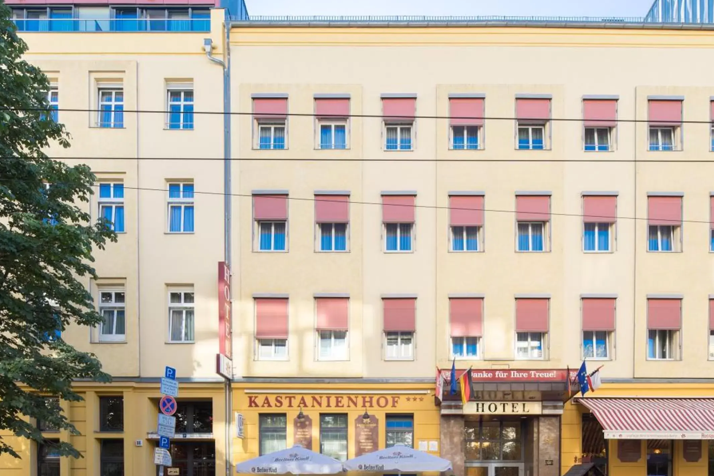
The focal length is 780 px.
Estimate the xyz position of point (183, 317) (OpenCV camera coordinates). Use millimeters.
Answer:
(-5296, 2447, 24112)

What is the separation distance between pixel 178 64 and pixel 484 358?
516 inches

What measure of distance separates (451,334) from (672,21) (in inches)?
623

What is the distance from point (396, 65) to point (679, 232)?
1014 centimetres

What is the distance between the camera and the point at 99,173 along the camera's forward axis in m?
24.3

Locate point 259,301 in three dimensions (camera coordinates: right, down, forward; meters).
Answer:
(-2.98, 1.95, 23.90)

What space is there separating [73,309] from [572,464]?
1465cm

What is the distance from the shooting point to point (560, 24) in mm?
23905

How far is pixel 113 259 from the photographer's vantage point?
947 inches

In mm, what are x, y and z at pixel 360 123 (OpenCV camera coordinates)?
(99, -3526, 24006)

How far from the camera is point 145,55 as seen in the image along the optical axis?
24577 millimetres

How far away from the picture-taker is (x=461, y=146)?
950 inches

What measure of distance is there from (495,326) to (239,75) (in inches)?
436

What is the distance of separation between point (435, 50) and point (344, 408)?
11362mm

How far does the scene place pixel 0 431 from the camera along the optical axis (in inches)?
922

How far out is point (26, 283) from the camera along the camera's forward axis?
654 inches

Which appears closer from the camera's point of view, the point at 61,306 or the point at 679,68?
the point at 61,306

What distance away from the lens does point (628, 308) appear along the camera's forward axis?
76.6ft

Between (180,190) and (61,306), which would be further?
(180,190)

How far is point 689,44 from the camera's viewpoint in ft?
78.2
